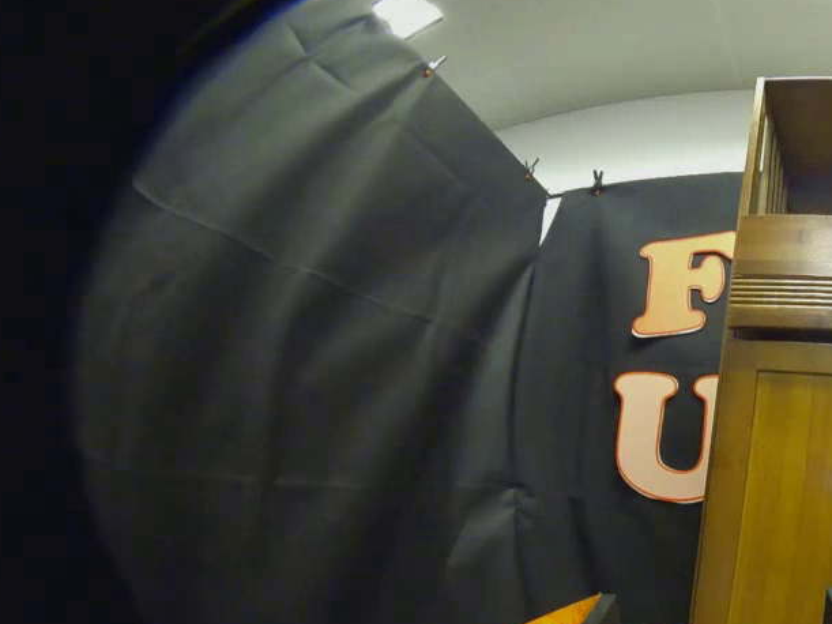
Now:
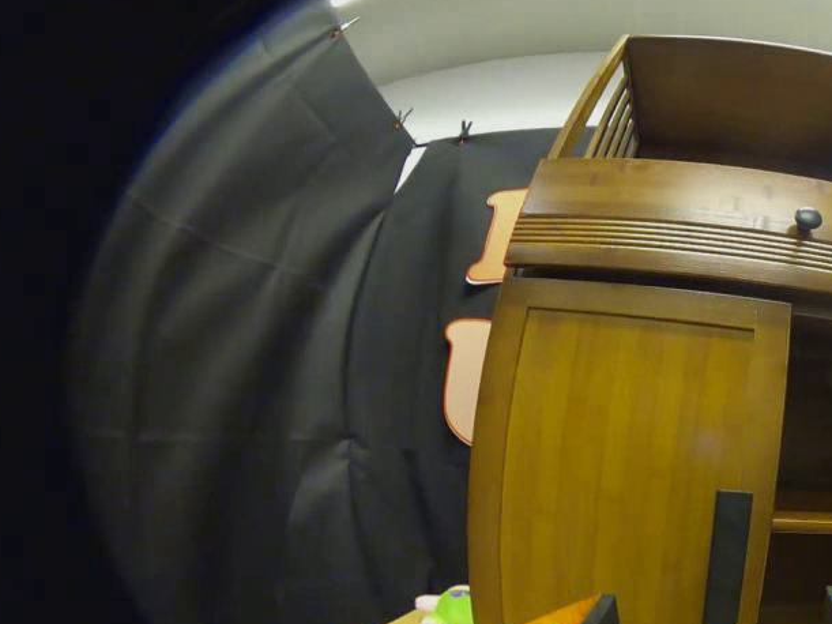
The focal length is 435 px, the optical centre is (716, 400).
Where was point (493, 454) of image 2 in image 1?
[729, 513]
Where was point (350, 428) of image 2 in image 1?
[517, 477]
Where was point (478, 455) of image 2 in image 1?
[712, 514]
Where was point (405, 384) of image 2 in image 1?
[572, 433]
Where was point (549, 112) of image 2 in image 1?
[676, 158]
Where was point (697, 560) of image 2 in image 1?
out of view
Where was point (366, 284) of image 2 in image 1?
[525, 335]
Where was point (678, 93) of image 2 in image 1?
[820, 137]
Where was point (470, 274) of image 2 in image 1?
[635, 327]
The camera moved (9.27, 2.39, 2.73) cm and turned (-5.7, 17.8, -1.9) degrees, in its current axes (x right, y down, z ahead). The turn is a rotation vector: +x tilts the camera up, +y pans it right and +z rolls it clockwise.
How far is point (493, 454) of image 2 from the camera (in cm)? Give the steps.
Same point in image 1: (729, 513)
Lens distortion: too large to triangulate
Depth by eye ≈ 36.5 cm
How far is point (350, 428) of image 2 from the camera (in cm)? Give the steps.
Same point in image 1: (517, 477)
Lens distortion: too large to triangulate
Depth by eye ≈ 74.0 cm
